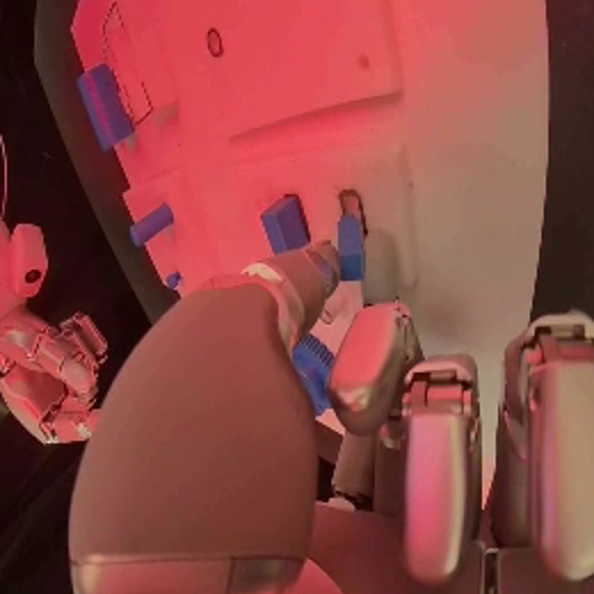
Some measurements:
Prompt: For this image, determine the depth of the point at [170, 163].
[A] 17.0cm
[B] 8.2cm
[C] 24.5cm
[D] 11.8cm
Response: [C] 24.5cm

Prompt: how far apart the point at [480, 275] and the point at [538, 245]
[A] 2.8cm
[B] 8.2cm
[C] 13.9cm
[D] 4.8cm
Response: [A] 2.8cm

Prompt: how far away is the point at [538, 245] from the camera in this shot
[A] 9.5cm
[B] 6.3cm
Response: [A] 9.5cm

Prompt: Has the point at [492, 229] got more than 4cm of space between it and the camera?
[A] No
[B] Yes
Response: [B] Yes

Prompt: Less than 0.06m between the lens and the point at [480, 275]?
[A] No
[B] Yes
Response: [A] No

